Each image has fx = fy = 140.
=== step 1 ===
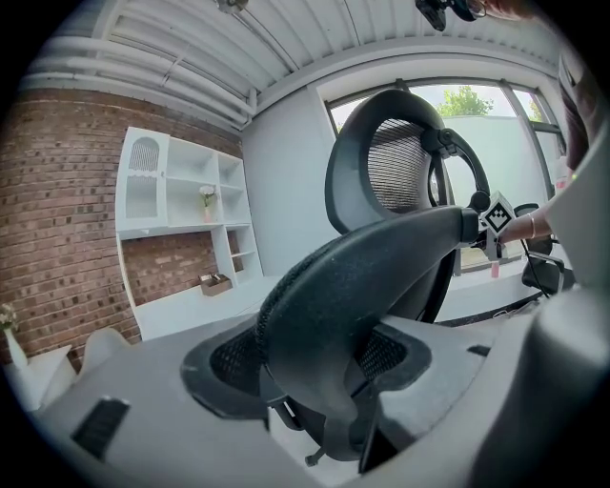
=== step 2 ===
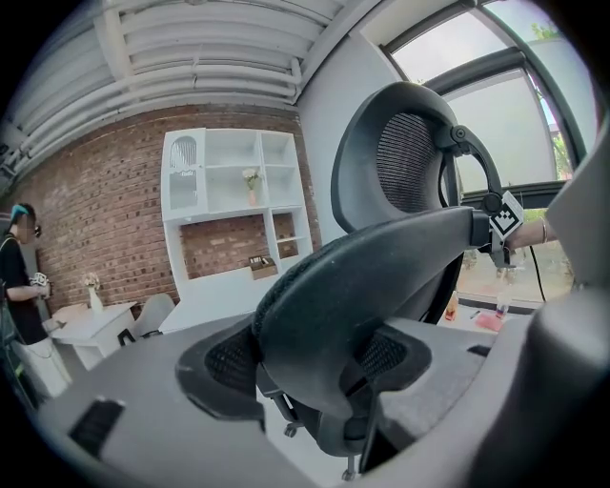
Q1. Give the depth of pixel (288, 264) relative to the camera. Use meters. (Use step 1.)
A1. Roughly 1.57 metres from the viewpoint.

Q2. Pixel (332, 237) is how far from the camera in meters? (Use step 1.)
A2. About 1.31 metres.

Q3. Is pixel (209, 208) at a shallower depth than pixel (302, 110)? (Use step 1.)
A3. Yep

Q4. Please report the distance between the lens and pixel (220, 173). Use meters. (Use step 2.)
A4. Roughly 0.91 metres.

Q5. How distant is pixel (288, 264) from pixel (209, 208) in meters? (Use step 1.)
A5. Just about 0.96 metres.

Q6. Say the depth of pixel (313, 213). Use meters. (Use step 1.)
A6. Depth: 1.36 metres.

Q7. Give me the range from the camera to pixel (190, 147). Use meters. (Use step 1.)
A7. About 0.81 metres from the camera.

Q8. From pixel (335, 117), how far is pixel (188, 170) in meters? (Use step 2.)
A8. Just about 1.25 metres.

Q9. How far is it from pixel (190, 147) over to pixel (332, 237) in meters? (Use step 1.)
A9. About 1.42 metres.

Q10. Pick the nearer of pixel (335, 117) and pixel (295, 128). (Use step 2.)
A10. Pixel (335, 117) is in front.

